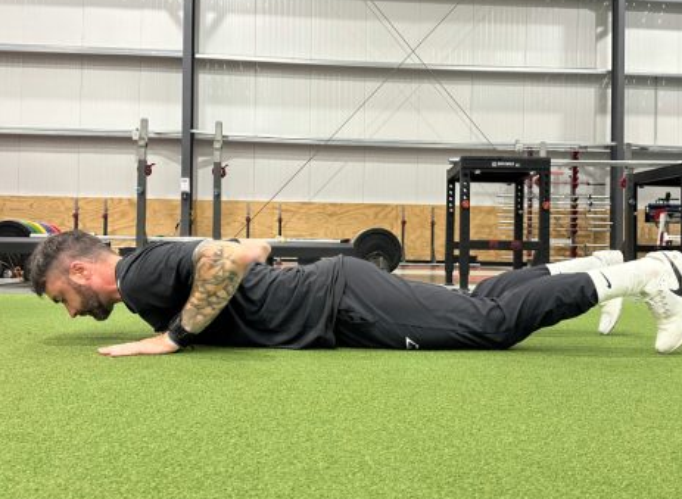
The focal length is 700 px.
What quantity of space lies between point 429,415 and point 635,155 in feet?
34.3

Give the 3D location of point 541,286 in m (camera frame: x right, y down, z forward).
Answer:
(0.66, 0.12, 2.30)

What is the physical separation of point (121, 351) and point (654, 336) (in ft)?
7.43

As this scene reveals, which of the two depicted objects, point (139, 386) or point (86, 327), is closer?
point (139, 386)

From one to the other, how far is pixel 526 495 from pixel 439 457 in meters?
0.23

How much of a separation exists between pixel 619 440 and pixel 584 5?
10.8m

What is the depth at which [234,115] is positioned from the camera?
10562 mm

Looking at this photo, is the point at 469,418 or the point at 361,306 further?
the point at 361,306

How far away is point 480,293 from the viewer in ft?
8.46

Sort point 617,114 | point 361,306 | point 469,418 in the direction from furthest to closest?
1. point 617,114
2. point 361,306
3. point 469,418

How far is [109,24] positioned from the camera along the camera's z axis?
10.5m

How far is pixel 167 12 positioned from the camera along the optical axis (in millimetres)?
10498

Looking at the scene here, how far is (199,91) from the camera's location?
10571mm

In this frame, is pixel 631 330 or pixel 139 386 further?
pixel 631 330

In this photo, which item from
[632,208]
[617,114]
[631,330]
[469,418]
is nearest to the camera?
[469,418]

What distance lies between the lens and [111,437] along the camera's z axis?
1.45 m

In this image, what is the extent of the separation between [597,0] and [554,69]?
1.34m

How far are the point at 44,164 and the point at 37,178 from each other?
0.24 meters

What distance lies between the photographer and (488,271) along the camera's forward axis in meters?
9.84

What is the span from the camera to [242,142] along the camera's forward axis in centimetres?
1056

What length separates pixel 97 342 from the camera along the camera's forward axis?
9.36ft

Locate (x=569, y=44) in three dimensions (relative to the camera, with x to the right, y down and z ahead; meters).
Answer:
(3.58, -3.21, 10.77)

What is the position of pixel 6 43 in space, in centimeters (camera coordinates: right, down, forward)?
(-485, -300, 1038)
